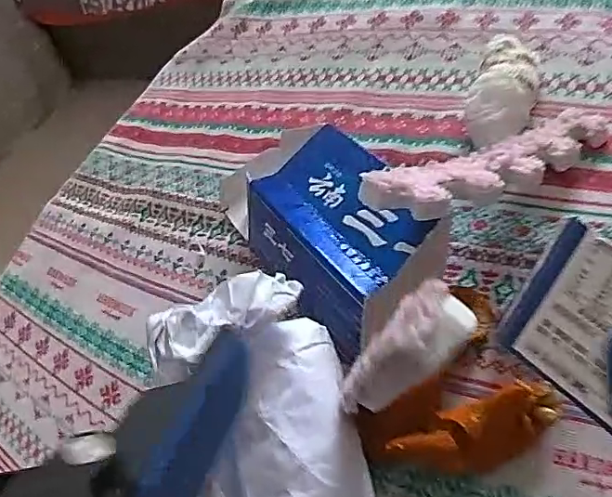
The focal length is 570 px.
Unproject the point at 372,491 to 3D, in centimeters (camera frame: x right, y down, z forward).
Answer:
(2.1, 8.8, 19.3)

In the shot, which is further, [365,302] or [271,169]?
[271,169]

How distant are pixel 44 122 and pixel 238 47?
1.084 meters

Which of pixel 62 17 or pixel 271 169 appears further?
pixel 62 17

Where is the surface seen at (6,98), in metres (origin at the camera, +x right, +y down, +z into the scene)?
(-0.757, -0.339, 1.246)

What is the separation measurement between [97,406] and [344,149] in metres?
0.199

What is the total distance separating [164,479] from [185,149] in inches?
13.95

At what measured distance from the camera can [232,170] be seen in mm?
376

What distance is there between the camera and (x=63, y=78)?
1342 mm

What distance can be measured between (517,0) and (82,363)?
37.2cm

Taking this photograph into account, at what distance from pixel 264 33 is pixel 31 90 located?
3.547ft

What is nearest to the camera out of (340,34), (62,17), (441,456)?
(441,456)

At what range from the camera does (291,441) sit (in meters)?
0.188

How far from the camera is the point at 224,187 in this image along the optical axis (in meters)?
0.360

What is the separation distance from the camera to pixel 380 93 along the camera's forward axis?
0.360 metres

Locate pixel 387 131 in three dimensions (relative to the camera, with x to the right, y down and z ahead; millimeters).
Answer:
(48, -70, 335)

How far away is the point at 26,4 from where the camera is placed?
116.3cm

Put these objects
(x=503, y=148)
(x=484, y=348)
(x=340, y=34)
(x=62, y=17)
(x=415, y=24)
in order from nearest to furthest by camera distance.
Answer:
(x=484, y=348)
(x=503, y=148)
(x=415, y=24)
(x=340, y=34)
(x=62, y=17)

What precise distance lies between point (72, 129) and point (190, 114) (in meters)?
0.908

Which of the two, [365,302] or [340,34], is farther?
[340,34]

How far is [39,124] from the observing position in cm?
133.5

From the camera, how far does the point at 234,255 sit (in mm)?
325

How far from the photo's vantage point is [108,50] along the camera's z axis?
117.1cm
